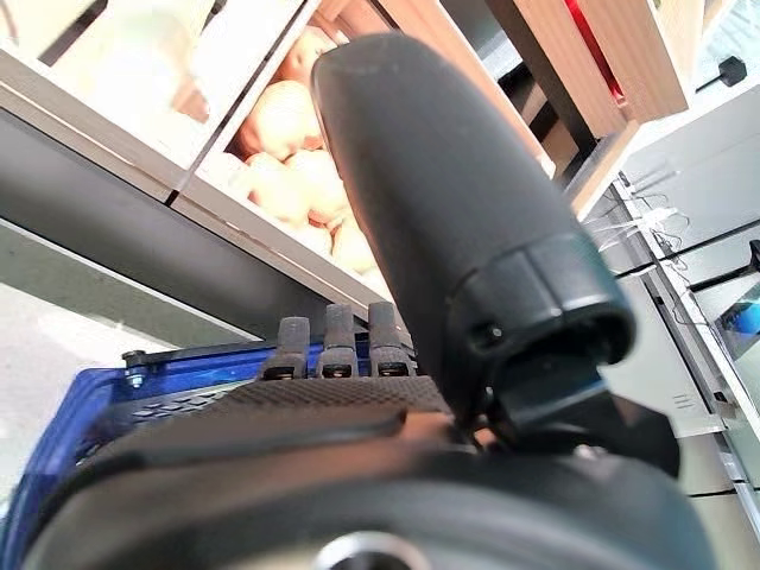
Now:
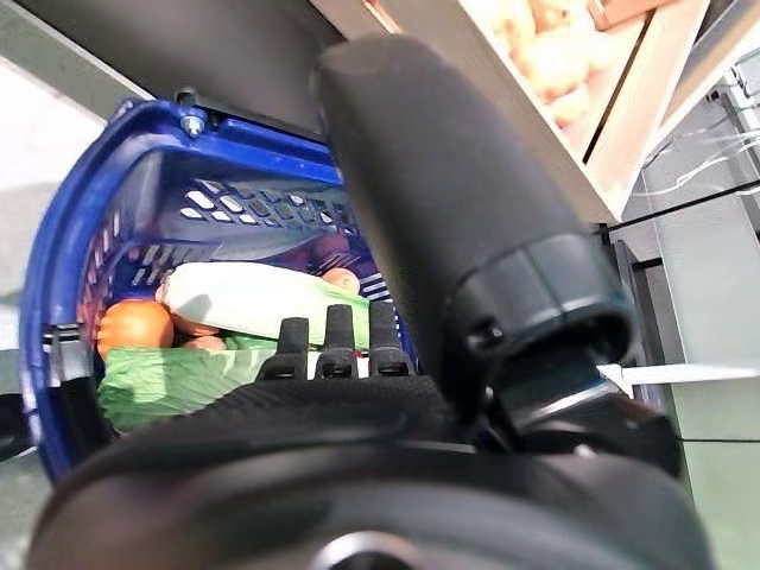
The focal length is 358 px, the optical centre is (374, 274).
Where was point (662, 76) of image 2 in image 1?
hidden
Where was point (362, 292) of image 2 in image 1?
hidden
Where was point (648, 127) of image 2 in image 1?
hidden
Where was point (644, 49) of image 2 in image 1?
hidden
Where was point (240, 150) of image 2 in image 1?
[177, 380]
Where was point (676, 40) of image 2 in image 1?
hidden
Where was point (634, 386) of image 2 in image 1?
hidden
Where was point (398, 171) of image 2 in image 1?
on the gripper
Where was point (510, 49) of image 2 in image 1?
hidden
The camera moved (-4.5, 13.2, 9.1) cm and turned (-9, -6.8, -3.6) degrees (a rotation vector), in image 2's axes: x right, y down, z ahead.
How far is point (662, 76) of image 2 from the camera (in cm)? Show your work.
Same point in image 1: hidden, so can't triangulate
Estimated depth ≈ 41.4 cm
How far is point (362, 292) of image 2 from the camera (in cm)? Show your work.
Same point in image 1: hidden, so can't triangulate
Estimated depth ≈ 56.8 cm
